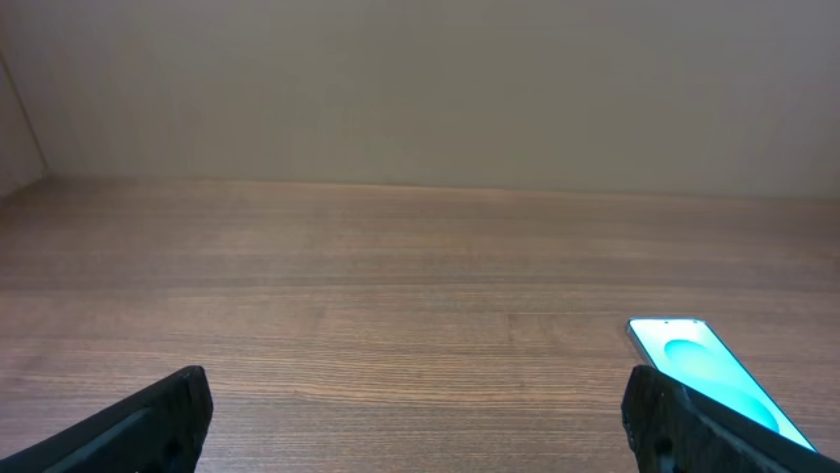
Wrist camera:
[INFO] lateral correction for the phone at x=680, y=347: right
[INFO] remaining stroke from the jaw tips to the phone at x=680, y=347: 20.4 centimeters
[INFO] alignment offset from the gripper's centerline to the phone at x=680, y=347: 21.5 centimeters to the right; 16.3 centimeters down
